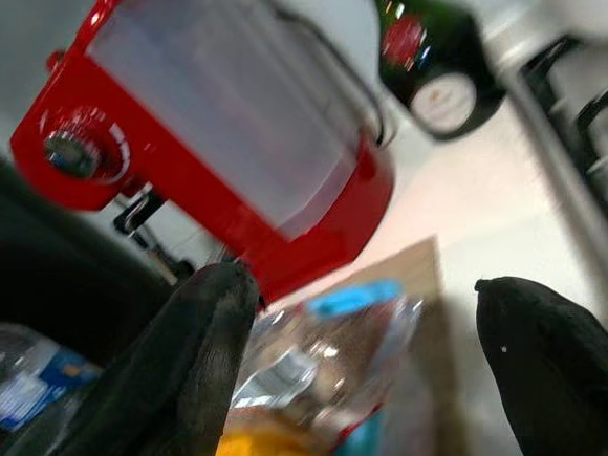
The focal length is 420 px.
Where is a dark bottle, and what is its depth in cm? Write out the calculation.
Pixel: (433, 67)
Endpoints: (384, 81), (481, 42)
Apparent size = √((481 − 384)² + (81 − 42)²) = 105 px
Real size ≈ 9.0 cm
Depth = focal length × real size ÷ apparent size = 420 × 9.0 ÷ 105 = 36.0 cm
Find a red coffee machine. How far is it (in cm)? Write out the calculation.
Pixel: (198, 102)
Endpoints: (61, 55), (386, 206)
Apparent size = √((386 − 61)² + (206 − 55)²) = 358 px
Real size ≈ 29.4 cm
Depth = focal length × real size ÷ apparent size = 420 × 29.4 ÷ 358 = 34.5 cm
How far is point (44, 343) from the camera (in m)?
0.336
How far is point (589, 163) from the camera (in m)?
0.260
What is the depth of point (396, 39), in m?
0.364
